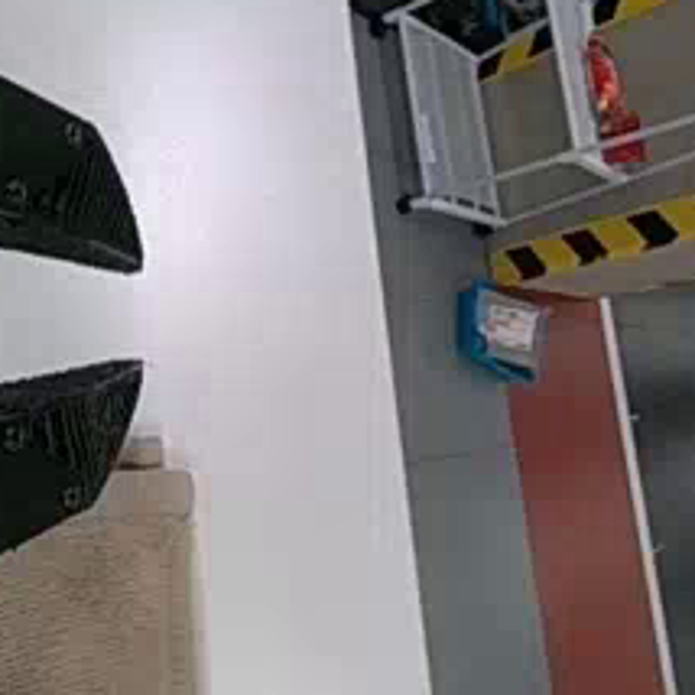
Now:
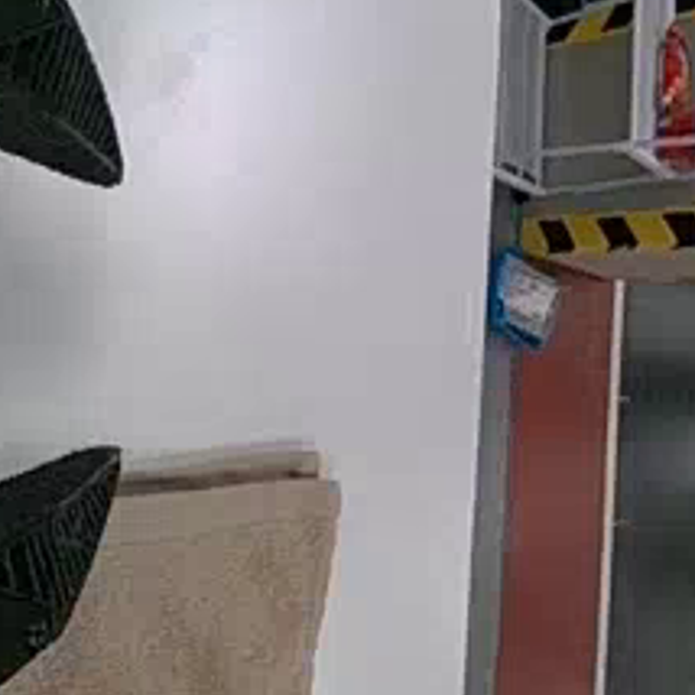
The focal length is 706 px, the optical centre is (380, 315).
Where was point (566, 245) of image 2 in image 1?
[538, 269]
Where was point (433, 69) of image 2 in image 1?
[260, 19]
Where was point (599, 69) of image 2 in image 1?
[533, 92]
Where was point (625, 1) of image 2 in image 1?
[544, 24]
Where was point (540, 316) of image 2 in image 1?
[526, 345]
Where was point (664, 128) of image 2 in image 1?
[605, 132]
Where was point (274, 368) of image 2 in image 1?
[83, 344]
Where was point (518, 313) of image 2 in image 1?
[501, 345]
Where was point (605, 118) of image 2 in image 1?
[548, 136]
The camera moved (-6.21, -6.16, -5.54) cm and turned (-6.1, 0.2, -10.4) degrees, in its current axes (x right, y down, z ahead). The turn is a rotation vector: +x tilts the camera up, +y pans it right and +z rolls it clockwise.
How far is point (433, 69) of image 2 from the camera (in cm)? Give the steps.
Same point in image 1: (260, 19)
Lens distortion: small
With the camera's turn undone = (260, 19) rotated by (6.1, -0.2, 10.4) degrees = (316, -92)
Disparity in y = -92 − 69 = -161 px
Pixels from centre = -92 − 315 = -407 px
Depth = (focal length × move down − pixels from centre × move ahead) / disparity = (706 × (-6.16) − (-407) × (-5.54)) / (-161) = (-4348.96 − 2254.78) / (-161) = -6603.74 / (-161) = 41.0 cm
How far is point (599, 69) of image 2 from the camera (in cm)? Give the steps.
Same point in image 1: (533, 92)
Lens distortion: small
With the camera's turn undone = (533, 92) rotated by (6.1, -0.2, 10.4) degrees = (582, 40)
Disparity in y = 40 − 69 = -29 px
Pixels from centre = 40 − 315 = -275 px
Depth = (focal length × move down − pixels from centre × move ahead) / disparity = (706 × (-6.16) − (-275) × (-5.54)) / (-29) = (-4348.96 − 1523.5) / (-29) = -5872.46 / (-29) = 202.5 cm
